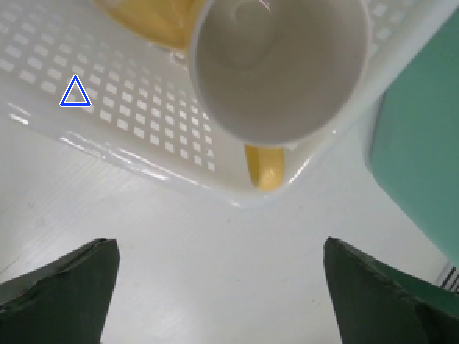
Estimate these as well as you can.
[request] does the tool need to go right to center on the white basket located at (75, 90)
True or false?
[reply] False
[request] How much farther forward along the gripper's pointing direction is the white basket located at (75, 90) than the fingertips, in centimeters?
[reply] 9.0cm more.
